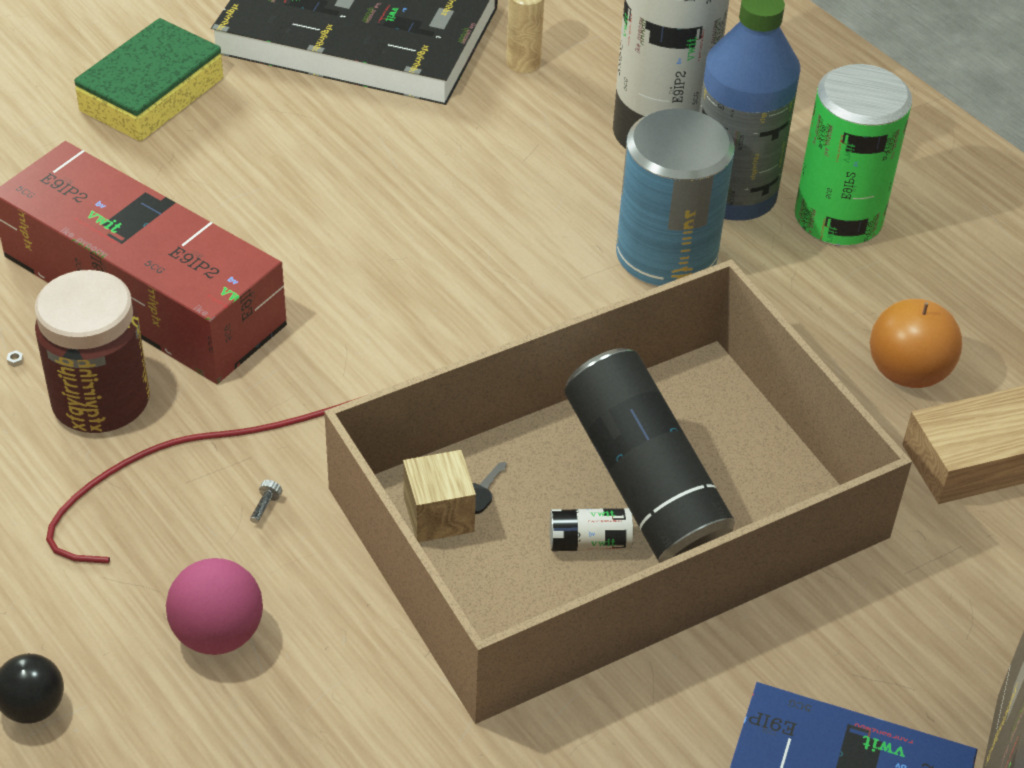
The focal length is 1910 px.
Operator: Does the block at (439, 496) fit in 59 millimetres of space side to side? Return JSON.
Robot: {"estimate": true}
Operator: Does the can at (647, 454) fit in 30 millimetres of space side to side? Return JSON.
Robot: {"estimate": false}
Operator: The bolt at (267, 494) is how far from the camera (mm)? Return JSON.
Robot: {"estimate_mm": 1211}
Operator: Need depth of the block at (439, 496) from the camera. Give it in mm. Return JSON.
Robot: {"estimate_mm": 1172}
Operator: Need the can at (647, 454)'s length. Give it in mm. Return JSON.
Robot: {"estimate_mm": 135}
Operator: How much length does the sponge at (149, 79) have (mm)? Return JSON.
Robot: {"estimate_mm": 106}
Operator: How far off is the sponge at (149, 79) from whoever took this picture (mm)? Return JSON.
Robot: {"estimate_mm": 1456}
